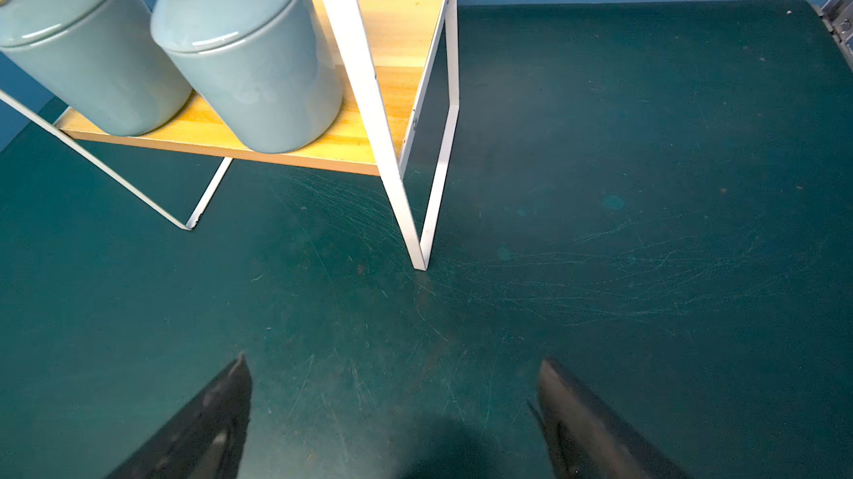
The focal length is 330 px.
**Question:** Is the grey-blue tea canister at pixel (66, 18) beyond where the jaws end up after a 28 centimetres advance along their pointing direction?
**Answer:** No

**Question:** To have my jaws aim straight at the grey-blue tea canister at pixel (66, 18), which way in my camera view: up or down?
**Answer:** Up

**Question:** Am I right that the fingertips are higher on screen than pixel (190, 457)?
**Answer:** Yes

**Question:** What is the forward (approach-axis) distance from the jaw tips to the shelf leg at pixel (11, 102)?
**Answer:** 18.4 centimetres

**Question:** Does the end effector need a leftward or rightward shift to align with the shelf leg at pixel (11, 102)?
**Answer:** Left

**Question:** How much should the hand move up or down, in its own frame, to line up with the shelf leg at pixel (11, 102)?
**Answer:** Up 4.1 centimetres

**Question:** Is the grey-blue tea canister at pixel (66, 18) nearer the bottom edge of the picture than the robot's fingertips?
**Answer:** No

